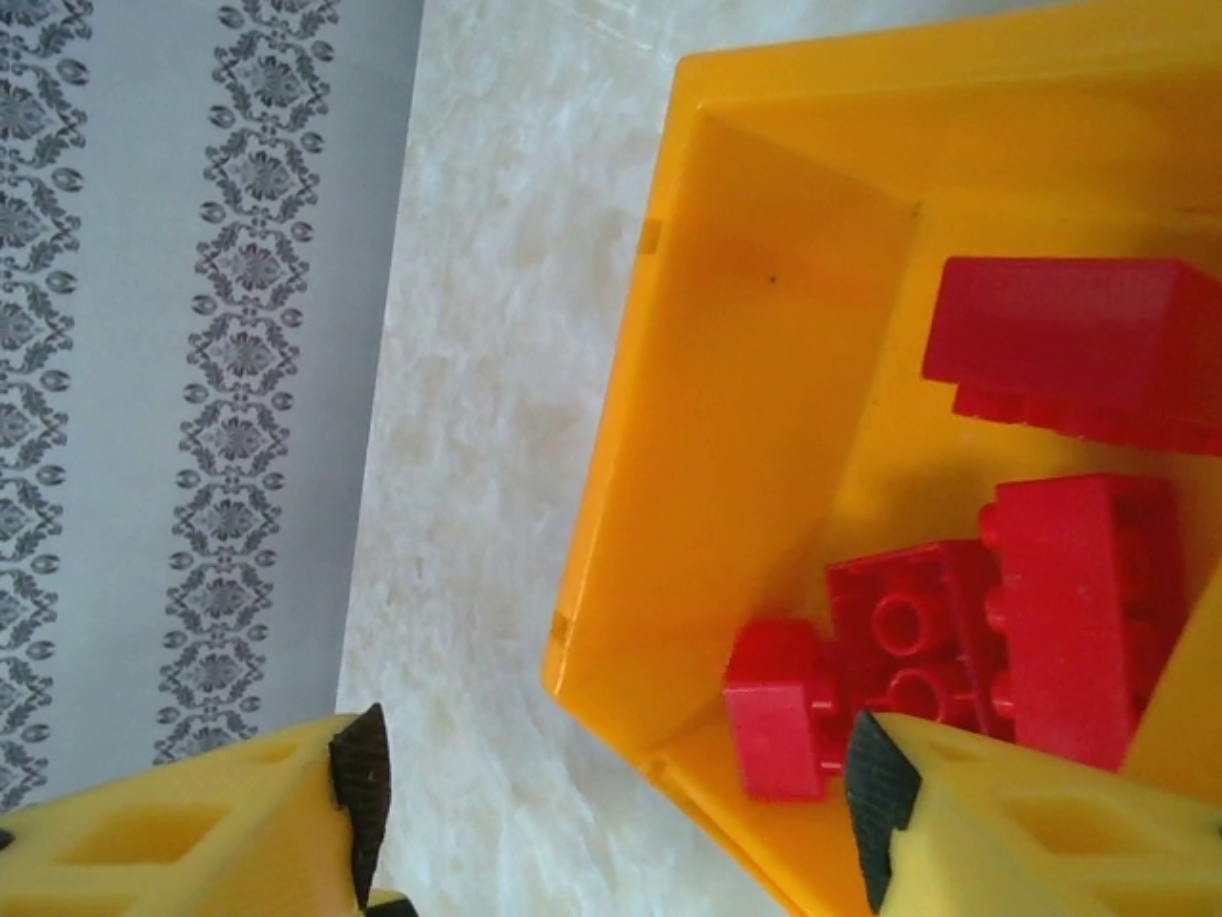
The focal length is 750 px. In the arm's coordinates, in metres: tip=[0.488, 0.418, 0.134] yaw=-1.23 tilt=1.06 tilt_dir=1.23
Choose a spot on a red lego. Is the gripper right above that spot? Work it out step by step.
Red lego: pixel (1089, 348)
Where the gripper would land: (990, 679)
Gap right in the image ≈ 0.037 m
Gap up in the image ≈ 0.051 m
Image right, in the arm's axes = (cos(yaw), sin(yaw)) = (cos(-1.23), sin(-1.23)) = (0.334, -0.942)
Image up, in the arm's axes = (-sin(yaw), cos(yaw)) = (0.942, 0.334)
Move = gap right × image right + gap up × image up = 0.037 × (0.334, -0.942) + 0.051 × (0.942, 0.334) = (0.060, -0.018) m
New position = tip + move = (0.488, 0.418) + (0.060, -0.018) = (0.548, 0.400) m
Distance to move = √(0.060² + (-0.018)²) = 0.063 m
Lined up (within 0.02 m)? 0.063 ≥ 0.02, so no
